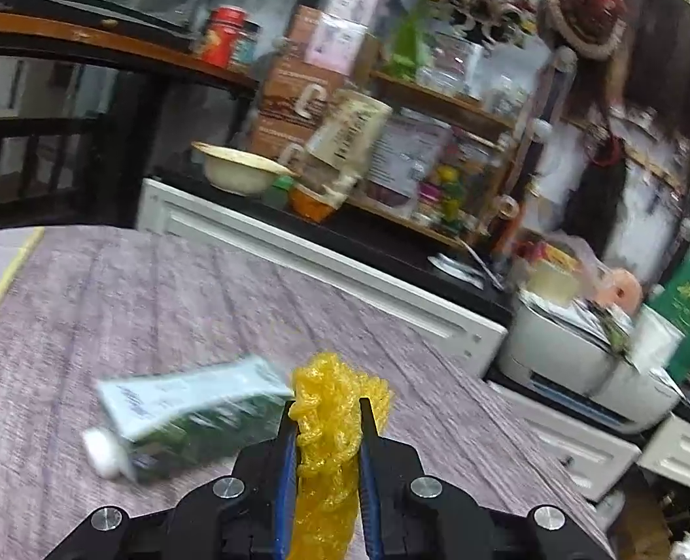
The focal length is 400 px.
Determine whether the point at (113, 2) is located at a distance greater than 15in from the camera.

yes

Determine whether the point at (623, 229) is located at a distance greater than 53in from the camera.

no

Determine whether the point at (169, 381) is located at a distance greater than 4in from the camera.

yes

